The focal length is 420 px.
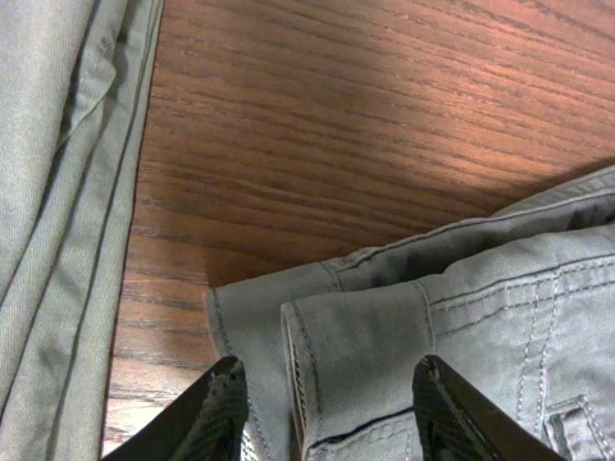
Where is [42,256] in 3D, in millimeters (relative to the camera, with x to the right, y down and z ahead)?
(-72, 7, 117)

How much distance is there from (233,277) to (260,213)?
0.02 meters

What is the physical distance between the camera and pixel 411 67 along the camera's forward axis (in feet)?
0.53

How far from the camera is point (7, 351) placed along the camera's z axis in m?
0.12

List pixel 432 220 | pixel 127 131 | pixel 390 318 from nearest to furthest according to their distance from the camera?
pixel 390 318
pixel 127 131
pixel 432 220

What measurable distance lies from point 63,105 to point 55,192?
0.02 meters

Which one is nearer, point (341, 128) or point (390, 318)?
point (390, 318)

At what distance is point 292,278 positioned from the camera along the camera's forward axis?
0.434 feet

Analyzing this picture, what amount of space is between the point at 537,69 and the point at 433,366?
0.15 meters

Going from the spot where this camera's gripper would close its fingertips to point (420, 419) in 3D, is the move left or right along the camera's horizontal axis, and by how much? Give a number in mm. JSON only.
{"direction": "right", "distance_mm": 20}

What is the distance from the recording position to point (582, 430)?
158 millimetres

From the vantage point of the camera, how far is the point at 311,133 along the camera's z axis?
153mm

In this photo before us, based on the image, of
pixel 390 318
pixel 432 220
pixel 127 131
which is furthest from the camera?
pixel 432 220

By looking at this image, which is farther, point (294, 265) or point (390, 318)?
point (294, 265)

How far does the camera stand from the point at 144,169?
0.14 metres

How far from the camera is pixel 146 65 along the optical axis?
0.14m

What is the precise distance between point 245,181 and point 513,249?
0.10 metres

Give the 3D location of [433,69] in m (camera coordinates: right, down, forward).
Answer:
(0.050, -0.064, 0.162)

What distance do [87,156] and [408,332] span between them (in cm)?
10.5

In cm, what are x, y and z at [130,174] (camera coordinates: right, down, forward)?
(-5.7, -1.8, 13.8)

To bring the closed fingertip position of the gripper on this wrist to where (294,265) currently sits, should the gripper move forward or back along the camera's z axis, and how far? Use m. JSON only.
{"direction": "forward", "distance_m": 0.055}

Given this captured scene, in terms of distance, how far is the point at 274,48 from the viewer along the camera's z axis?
0.15 metres

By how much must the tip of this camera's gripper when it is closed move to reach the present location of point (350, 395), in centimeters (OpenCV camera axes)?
(0.6, 0.8, 0.9)

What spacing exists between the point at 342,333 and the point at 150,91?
103 mm

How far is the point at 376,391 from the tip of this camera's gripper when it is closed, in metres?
0.02

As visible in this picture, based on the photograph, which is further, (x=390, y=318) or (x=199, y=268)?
(x=199, y=268)

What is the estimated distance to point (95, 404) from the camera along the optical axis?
0.13 meters
